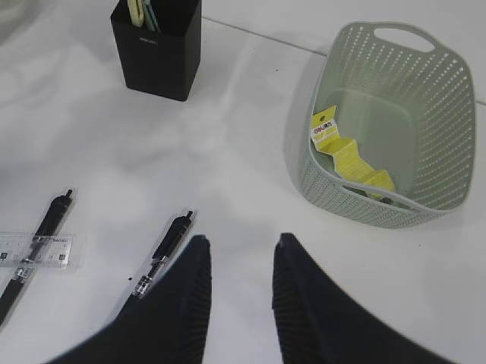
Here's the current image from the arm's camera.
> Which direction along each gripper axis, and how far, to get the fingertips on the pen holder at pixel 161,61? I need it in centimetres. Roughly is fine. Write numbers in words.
Eight centimetres left, one centimetre up and thirty-one centimetres forward
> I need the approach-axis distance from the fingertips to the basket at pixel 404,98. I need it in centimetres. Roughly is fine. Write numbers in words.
Thirty-six centimetres
